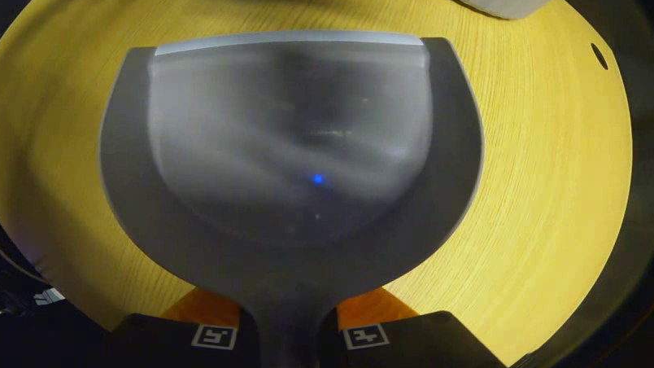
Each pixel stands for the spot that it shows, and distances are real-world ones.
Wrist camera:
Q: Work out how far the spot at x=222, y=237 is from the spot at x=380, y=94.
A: ~0.124 meters
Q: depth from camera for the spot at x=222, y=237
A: ~0.129 meters
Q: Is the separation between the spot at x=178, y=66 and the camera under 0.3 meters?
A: yep
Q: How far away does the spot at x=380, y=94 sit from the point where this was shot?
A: ~0.137 meters
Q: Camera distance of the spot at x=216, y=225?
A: ~0.132 meters
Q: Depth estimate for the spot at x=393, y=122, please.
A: ~0.139 meters
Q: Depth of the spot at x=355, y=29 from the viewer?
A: ~0.138 meters
